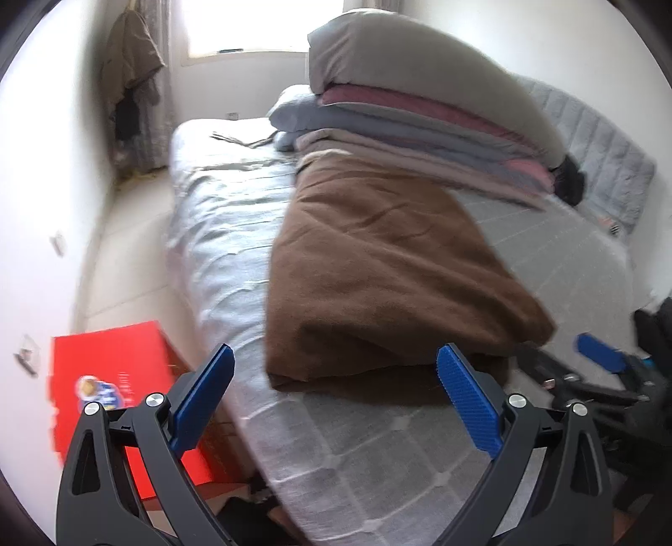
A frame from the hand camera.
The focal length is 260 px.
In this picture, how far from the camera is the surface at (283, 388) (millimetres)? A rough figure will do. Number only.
225

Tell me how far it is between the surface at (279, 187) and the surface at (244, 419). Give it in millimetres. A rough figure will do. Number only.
479

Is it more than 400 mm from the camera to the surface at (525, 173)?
Yes

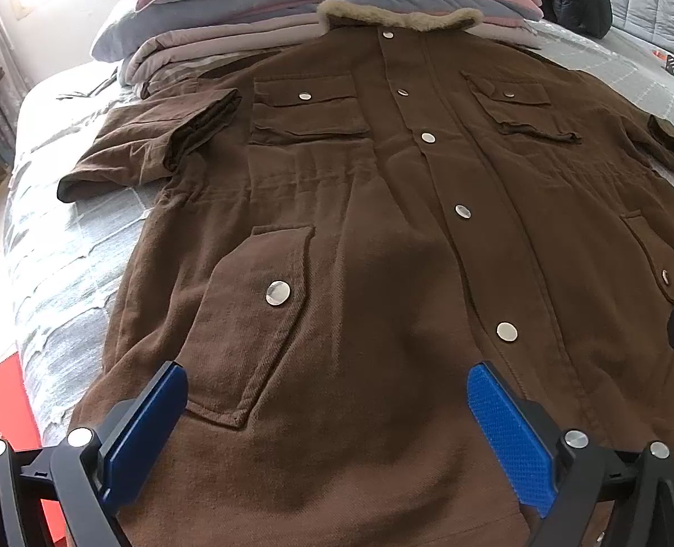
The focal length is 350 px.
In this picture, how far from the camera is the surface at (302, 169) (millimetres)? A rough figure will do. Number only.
328

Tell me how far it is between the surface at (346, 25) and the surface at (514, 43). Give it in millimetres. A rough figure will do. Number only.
430

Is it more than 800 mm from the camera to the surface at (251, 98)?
No

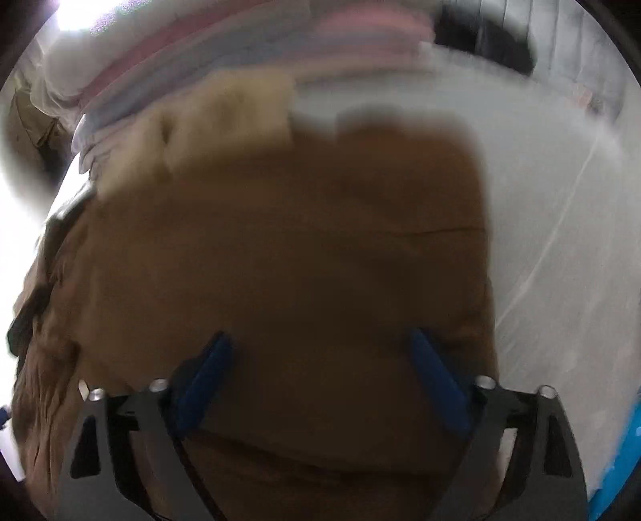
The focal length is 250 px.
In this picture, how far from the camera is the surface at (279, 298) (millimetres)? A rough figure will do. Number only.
152

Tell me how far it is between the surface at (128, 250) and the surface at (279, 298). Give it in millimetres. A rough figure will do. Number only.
163

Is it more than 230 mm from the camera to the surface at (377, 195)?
No

